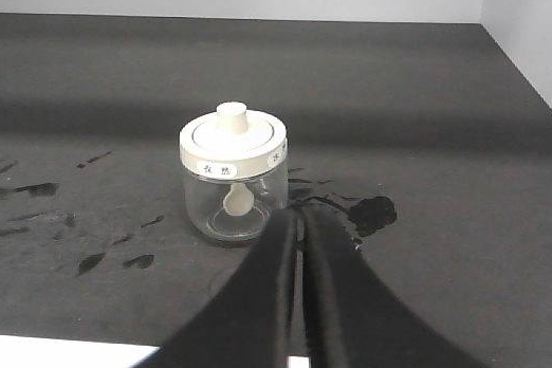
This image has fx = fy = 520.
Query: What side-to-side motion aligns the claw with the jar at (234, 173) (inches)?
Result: left: 1.8 inches
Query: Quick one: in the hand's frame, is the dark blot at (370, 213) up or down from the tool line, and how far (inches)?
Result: down: 6.3 inches
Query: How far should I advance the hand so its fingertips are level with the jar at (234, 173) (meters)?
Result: 0.218 meters
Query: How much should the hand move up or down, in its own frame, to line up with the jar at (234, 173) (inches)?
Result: down: 3.7 inches
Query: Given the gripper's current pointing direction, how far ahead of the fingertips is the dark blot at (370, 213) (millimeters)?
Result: 274 millimeters
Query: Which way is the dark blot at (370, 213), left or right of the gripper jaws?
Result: right
